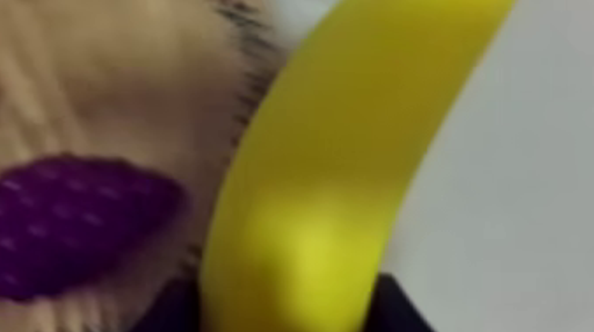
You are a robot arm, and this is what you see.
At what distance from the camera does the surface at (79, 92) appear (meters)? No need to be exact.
0.34 meters
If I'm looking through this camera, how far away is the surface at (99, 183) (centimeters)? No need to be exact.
30 centimeters
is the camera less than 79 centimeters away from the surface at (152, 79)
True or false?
true
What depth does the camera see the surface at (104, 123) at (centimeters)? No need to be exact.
34 centimeters
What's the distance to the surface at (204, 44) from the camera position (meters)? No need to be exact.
0.35 meters
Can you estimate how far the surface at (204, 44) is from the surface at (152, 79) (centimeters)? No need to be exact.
3 centimeters
